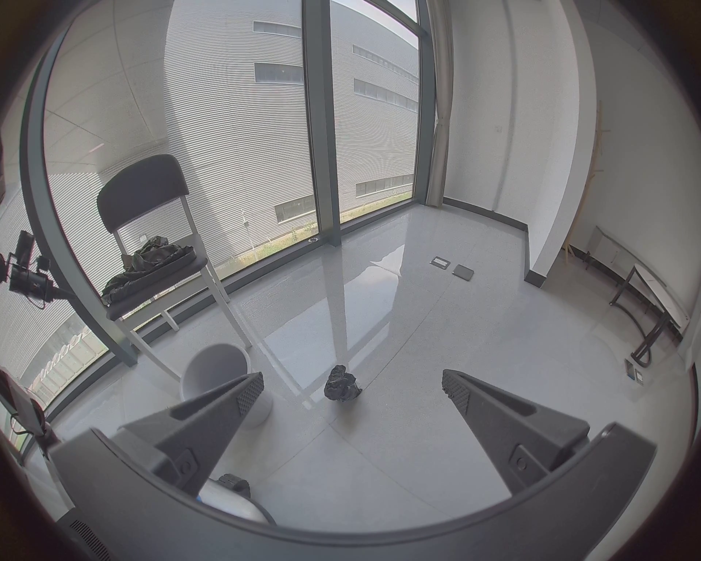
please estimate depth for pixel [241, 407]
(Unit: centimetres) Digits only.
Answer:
7.0
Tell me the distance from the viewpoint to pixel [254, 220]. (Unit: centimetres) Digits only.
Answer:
102.7
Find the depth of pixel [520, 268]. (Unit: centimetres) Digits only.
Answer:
114.5
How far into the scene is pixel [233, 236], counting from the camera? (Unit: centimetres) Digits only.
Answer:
97.3
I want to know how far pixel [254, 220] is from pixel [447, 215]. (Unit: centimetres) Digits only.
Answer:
194.2
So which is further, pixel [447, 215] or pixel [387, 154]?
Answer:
pixel [447, 215]
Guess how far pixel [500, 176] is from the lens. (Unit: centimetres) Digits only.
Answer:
165.9
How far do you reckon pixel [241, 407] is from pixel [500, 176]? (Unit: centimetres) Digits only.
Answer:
271.3
